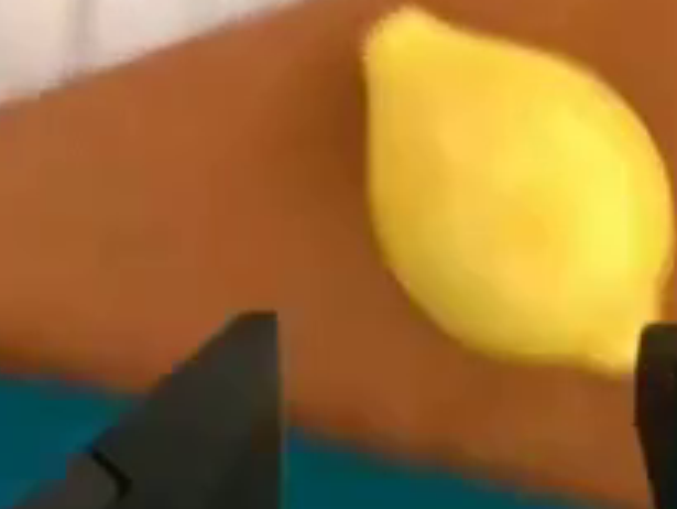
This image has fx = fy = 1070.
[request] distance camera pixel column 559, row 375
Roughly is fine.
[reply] ~19 centimeters
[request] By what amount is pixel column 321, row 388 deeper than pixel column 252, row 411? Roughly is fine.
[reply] ~10 centimeters
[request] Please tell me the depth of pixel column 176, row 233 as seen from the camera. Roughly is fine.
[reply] ~18 centimeters
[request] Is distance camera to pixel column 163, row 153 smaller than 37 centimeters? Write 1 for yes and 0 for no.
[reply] 1
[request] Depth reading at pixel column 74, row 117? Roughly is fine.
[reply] ~18 centimeters
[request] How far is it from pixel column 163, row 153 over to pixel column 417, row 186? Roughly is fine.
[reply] ~5 centimeters
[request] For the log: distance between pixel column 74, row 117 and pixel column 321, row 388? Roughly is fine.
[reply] ~6 centimeters
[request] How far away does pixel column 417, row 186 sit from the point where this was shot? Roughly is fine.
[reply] ~16 centimeters
